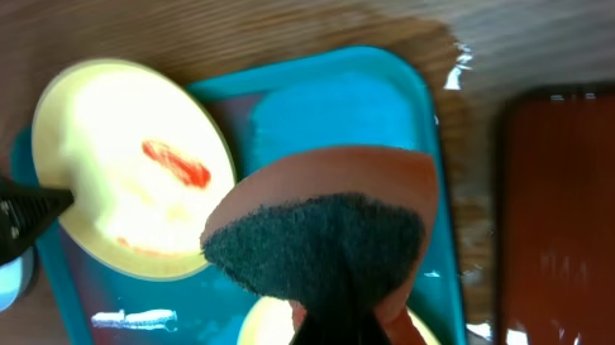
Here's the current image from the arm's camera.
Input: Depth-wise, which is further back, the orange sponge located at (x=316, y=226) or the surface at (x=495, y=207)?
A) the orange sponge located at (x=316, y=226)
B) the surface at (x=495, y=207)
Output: B) the surface at (x=495, y=207)
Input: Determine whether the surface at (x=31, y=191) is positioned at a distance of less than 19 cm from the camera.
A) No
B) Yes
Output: A) No
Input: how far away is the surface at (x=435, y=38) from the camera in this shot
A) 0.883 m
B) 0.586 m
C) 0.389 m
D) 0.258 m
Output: D) 0.258 m
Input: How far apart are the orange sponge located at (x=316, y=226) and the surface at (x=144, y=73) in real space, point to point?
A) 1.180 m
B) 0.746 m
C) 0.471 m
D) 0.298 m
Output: D) 0.298 m
